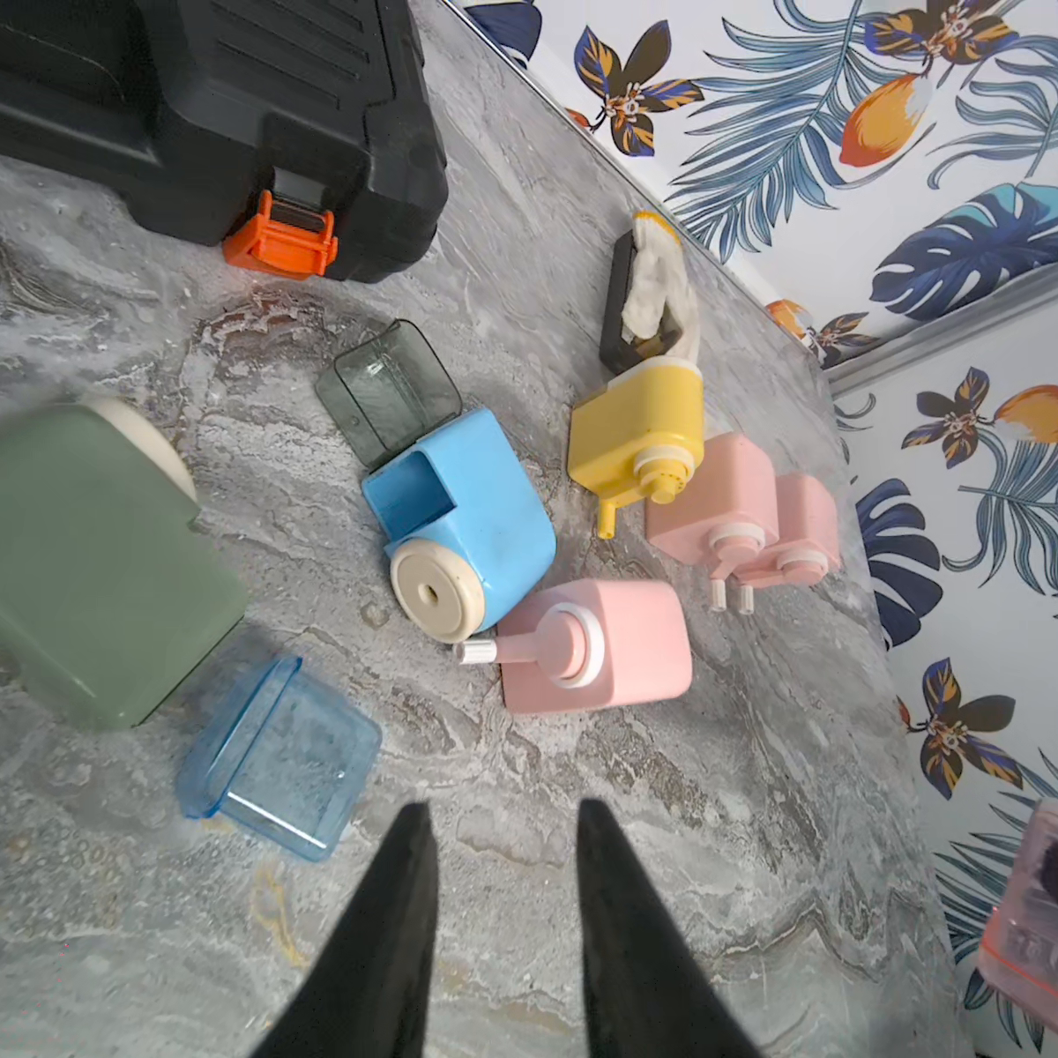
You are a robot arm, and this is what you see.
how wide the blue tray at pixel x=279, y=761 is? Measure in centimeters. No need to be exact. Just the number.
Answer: 6
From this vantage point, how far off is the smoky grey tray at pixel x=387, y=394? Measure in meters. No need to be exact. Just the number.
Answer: 0.30
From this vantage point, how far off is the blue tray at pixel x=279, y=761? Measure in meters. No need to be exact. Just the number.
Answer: 0.21
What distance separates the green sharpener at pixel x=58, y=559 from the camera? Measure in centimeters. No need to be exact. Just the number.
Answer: 16
